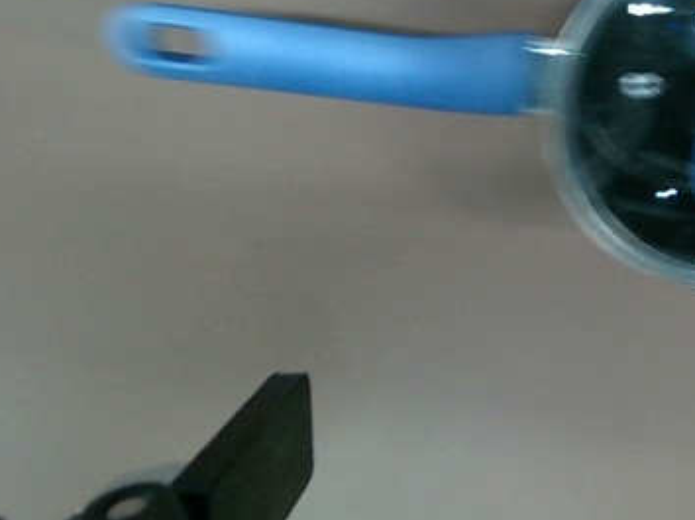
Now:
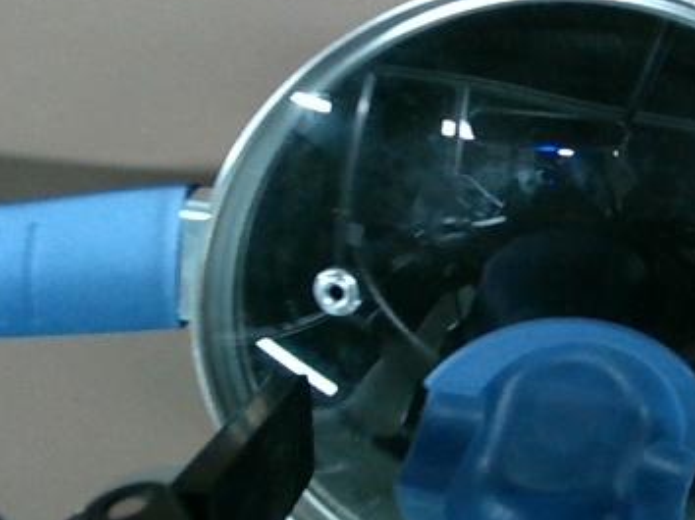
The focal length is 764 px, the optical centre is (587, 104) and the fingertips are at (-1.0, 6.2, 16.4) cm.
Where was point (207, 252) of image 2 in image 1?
[565, 67]
